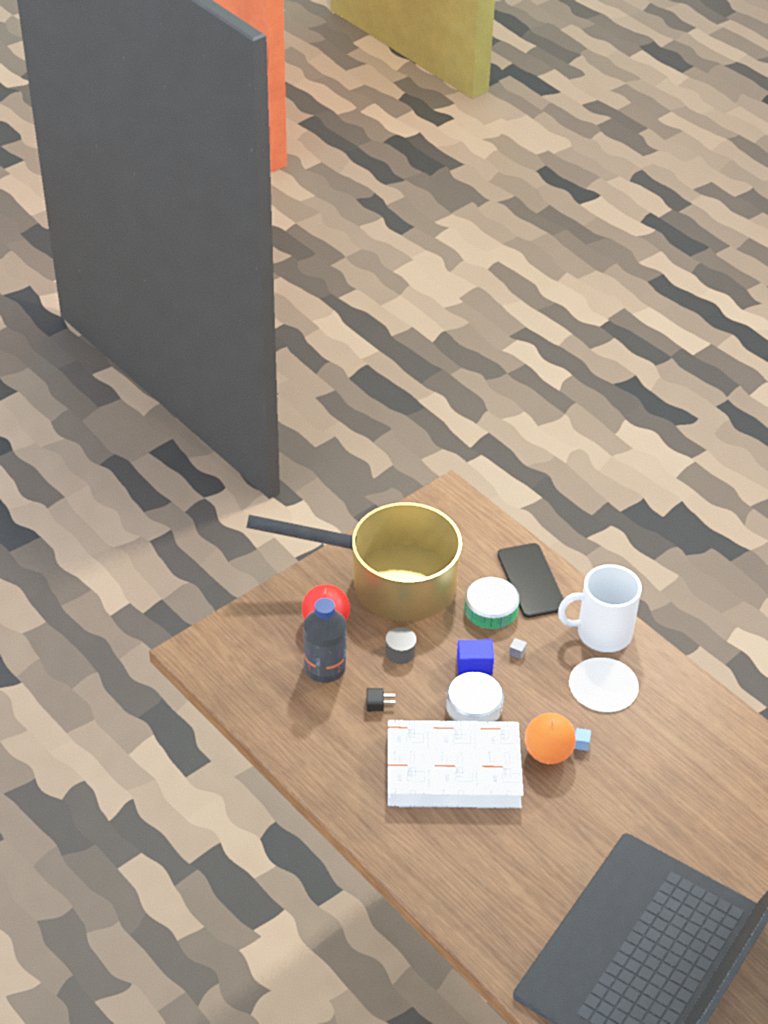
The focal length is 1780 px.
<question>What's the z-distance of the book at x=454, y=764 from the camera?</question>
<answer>about 2.56 meters</answer>
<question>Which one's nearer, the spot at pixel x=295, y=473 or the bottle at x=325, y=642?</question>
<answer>the bottle at x=325, y=642</answer>
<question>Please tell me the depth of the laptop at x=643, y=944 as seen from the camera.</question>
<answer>about 2.38 meters</answer>
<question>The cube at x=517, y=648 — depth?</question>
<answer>about 2.74 meters</answer>
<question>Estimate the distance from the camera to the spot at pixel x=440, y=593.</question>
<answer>about 2.78 meters</answer>
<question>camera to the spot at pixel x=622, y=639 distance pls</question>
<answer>about 2.75 meters</answer>
